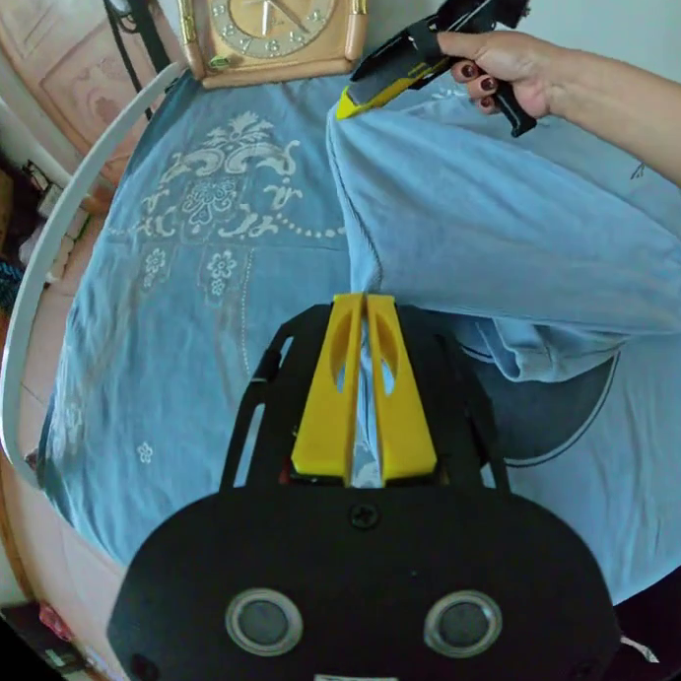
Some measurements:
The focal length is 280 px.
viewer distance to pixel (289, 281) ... 0.388 m
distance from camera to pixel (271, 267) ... 0.396 m
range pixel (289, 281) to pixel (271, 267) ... 0.038 m
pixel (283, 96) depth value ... 0.491 m
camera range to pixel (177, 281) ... 0.410 m
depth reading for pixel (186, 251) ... 0.421 m
